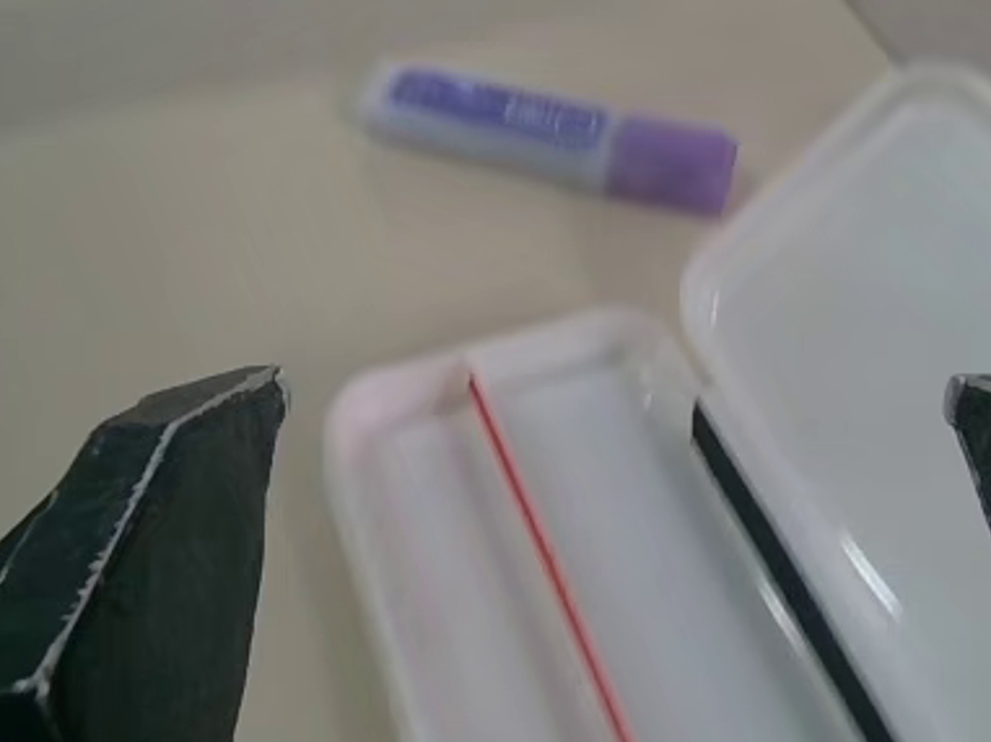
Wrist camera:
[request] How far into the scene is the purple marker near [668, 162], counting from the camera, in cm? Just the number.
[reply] 29.7
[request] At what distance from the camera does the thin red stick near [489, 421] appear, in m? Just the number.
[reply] 0.246
